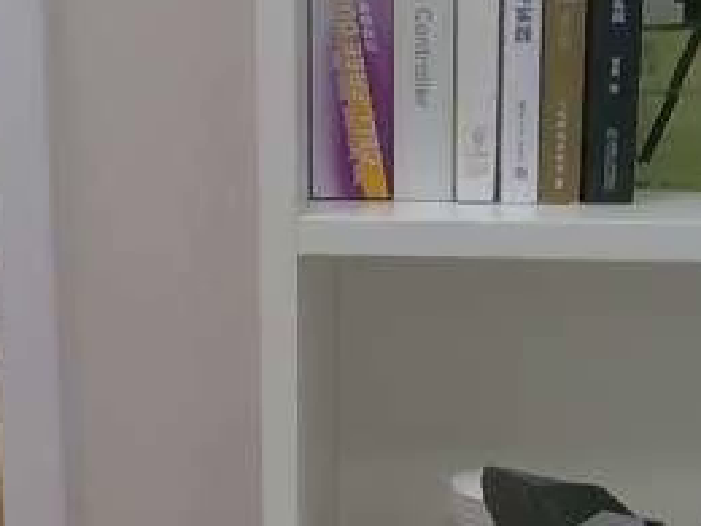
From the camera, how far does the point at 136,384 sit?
79.8 cm

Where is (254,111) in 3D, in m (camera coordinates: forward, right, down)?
(0.752, -0.069, -0.108)

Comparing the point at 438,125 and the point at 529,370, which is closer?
the point at 438,125

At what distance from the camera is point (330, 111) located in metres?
0.559

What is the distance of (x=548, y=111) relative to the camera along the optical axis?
21.48 inches

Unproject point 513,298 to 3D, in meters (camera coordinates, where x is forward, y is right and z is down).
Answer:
(0.755, 0.109, 0.024)

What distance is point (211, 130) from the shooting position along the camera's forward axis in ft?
2.482

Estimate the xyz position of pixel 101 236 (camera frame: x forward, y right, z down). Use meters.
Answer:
(0.777, -0.187, -0.020)

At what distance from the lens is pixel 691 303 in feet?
2.456

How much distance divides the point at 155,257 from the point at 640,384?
1.152ft

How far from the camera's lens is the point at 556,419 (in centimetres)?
77.1

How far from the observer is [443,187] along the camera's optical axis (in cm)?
56.0

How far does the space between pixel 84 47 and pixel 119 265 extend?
16.4cm

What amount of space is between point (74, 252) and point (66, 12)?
0.179 m

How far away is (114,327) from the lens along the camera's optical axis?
79.1cm

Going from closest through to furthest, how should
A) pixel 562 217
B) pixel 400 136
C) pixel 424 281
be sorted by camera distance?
pixel 562 217 → pixel 400 136 → pixel 424 281

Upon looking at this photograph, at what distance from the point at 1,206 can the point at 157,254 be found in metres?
0.125

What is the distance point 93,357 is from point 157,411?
6.5 centimetres

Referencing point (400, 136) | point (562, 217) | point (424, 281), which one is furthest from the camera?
point (424, 281)

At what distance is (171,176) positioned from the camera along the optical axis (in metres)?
0.765

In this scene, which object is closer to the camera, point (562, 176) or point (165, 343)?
point (562, 176)

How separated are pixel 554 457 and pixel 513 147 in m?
0.302

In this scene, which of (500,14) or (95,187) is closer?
(500,14)
